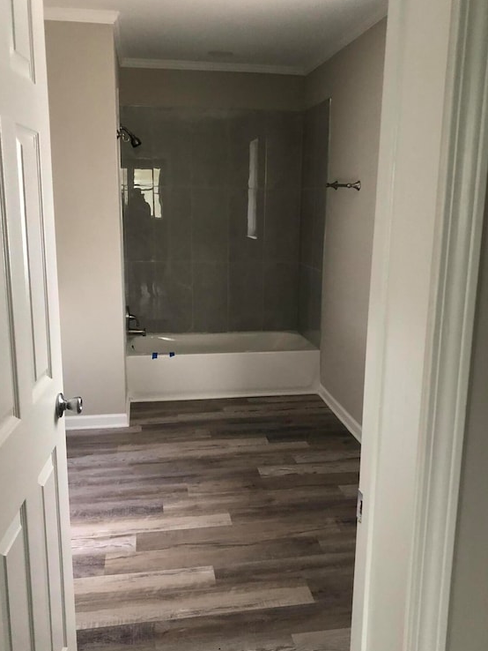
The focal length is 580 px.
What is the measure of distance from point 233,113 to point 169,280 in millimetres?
1433

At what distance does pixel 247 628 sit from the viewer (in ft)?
6.85

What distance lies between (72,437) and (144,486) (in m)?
0.85

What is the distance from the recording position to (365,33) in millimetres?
3394

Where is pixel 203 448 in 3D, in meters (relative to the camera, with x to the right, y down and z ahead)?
(-0.24, 0.75, 3.55)

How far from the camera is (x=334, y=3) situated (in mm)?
3095

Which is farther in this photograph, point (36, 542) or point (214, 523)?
point (214, 523)

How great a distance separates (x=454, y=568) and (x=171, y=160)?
4.22 meters

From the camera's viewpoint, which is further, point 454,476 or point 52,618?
point 52,618

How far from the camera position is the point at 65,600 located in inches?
66.0

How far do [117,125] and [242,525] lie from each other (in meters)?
2.54

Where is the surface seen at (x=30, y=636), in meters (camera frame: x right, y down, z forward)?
(-0.48, 0.70, 1.32)

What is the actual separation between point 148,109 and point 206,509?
3.13m

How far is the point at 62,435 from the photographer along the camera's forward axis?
5.38 ft

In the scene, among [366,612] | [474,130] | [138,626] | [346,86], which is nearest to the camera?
[474,130]

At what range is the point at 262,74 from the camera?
4.64 meters

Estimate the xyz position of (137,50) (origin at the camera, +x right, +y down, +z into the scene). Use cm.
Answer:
(-75, -195, 415)

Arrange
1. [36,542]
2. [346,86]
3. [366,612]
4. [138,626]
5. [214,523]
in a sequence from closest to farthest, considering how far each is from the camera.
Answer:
[366,612]
[36,542]
[138,626]
[214,523]
[346,86]

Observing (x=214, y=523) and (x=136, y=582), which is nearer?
(x=136, y=582)

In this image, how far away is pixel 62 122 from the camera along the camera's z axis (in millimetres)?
3435

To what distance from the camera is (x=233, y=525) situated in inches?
108

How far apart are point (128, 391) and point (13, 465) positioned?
3089 millimetres

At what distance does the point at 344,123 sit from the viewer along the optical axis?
381 centimetres
